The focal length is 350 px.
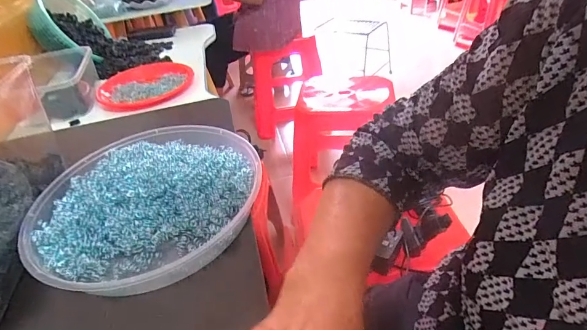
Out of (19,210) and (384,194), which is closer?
(384,194)

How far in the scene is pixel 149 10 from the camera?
1.376m

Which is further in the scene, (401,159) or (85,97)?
(85,97)

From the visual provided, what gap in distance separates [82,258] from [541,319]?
0.368 meters

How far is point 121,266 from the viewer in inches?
13.12

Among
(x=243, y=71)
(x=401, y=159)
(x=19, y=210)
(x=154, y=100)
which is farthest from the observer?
(x=243, y=71)

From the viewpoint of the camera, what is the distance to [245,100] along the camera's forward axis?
2.356 m

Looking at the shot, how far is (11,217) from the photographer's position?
360 mm

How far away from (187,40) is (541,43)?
49.53 inches

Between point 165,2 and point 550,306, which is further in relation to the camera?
point 165,2

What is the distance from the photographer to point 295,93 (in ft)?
7.568

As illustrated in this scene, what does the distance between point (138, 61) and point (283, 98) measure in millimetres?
1257

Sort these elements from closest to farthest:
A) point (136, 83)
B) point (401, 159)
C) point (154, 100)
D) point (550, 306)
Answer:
1. point (550, 306)
2. point (401, 159)
3. point (154, 100)
4. point (136, 83)

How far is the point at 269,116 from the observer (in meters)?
1.766

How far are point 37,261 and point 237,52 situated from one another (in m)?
1.616

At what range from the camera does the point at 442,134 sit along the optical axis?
276mm

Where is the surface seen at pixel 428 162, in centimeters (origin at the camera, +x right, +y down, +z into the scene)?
(11.3, -0.2, 29.6)

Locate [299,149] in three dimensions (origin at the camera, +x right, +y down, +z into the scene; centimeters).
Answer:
(2.8, -6.7, 152.5)

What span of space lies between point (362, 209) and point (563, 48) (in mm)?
161

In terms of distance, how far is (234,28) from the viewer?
1.717 m

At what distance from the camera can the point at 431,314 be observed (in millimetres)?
319

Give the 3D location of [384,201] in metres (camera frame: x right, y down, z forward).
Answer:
(0.076, 0.030, 0.297)

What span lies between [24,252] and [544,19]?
1.446 ft
